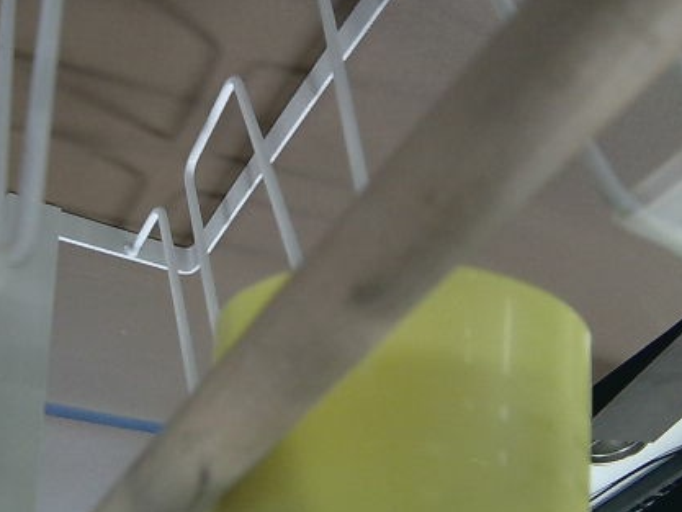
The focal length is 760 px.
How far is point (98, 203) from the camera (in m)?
0.293
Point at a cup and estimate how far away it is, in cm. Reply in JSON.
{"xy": [406, 471], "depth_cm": 10.2}
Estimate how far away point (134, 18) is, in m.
0.240
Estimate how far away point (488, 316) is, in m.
0.109
